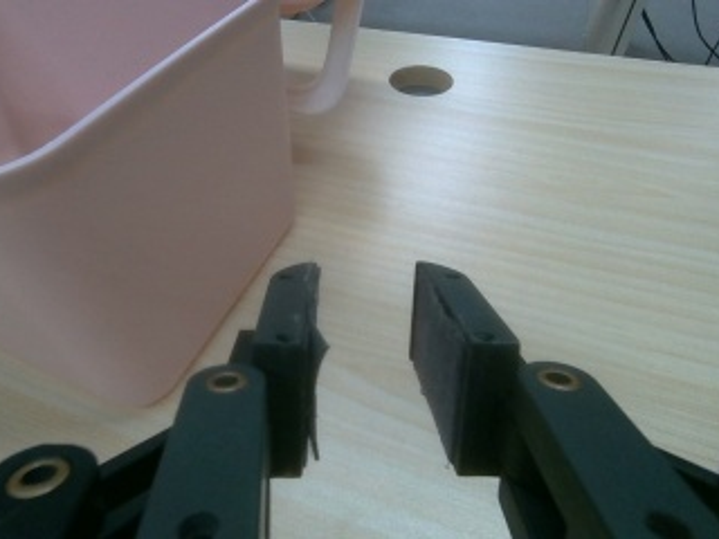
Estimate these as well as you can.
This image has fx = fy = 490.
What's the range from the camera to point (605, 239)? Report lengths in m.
0.277 meters

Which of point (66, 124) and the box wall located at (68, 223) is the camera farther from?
Point (66, 124)

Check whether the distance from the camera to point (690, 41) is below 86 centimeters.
No

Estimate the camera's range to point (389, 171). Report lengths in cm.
31.3 centimeters

